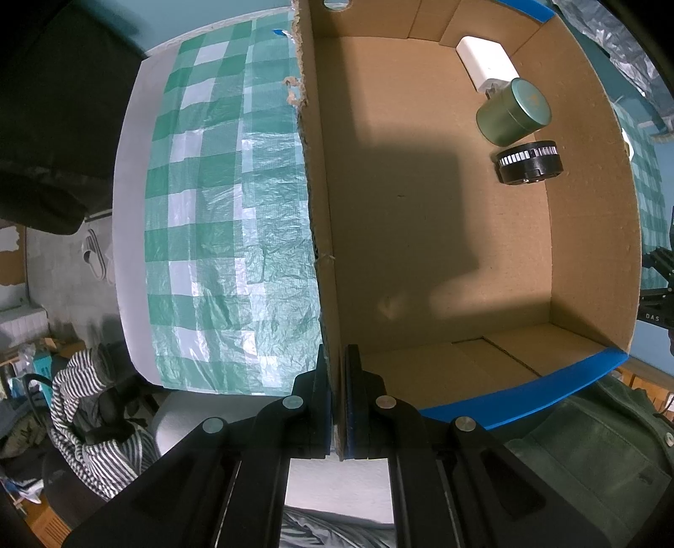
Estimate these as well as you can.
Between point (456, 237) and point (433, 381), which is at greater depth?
point (456, 237)
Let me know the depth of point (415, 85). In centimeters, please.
17.1
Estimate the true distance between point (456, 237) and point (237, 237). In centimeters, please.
17.4
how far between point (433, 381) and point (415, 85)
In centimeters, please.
23.9
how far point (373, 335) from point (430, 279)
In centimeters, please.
6.3
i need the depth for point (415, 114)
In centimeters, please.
17.6
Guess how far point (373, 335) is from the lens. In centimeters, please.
20.0
